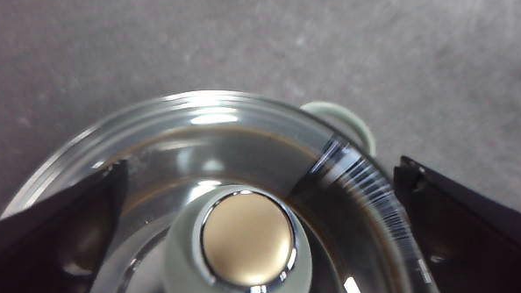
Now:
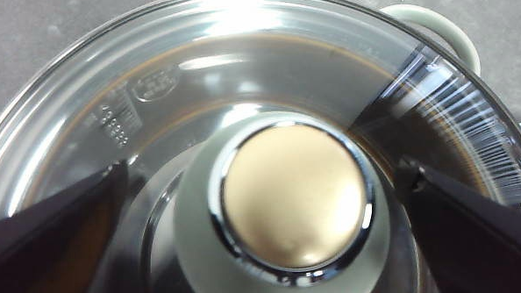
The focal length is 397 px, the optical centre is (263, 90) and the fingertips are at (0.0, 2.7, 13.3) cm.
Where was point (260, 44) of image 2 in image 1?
[217, 133]
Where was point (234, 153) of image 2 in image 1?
[211, 210]
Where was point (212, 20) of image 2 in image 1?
[182, 116]
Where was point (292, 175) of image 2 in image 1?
[247, 226]
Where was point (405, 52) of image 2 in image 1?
[324, 139]
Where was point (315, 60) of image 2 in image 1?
[258, 145]
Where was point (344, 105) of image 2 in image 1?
[282, 179]
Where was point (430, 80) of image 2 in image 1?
[344, 161]
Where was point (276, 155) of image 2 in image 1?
[237, 212]
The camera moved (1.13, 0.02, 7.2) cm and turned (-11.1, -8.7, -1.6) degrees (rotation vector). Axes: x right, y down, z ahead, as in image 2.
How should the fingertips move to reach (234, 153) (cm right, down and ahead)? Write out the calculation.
In image 1: (211, 210)
Lens distortion: small
With the camera's turn undone = (211, 210) rotated by (11.1, 8.7, 1.6) degrees = (270, 128)
Parallax in x = 270 − 234 = 36 px
Pixels from centre = 270 − 263 = 7 px
Depth = (focal length × move right − pixels from centre × move ahead) ÷ parallax = (397 × 1.13 − 7 × 7.2) ÷ 36 = (448.61 − 50.4) ÷ 36 = 398.21 ÷ 36 = 11.1 cm
Right of the camera = (x − centre x) × depth ÷ focal length = (234 − 263) × 11.1 ÷ 397 = -0.8 cm
Down from the camera = (y − centre y) × depth ÷ focal length = (153 − 90) × 11.1 ÷ 397 = 1.8 cm
From the fingertips = (right, down, depth) − fingertips = (-0.8, 1.8, 11.1) − (0.0, 2.7, 13.3) = (-0.8, -0.9, -2.2) cm
If I closed now, would that point be between the fingertips? maybe
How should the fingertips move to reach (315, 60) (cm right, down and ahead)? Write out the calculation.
In image 1: (258, 145)
Lens distortion: small
With the camera's turn undone = (258, 145) rotated by (11.1, 8.7, 1.6) degrees = (318, 68)
Parallax in y = 68 − 60 = 8 px, too small to triangulate
Depth by eye ≈ 21.7 cm
Right of the camera = (x − centre x) × depth ÷ focal length = (315 − 263) × 21.7 ÷ 397 = 2.8 cm
Down from the camera = (y − centre y) × depth ÷ focal length = (60 − 90) × 21.7 ÷ 397 = -1.6 cm
From the fingertips = (right, down, depth) − fingertips = (2.8, -1.6, 21.7) − (0.0, 2.7, 13.3) = (2.8, -4.3, 8.4) cm
If I closed now, would that point be between the fingertips? no
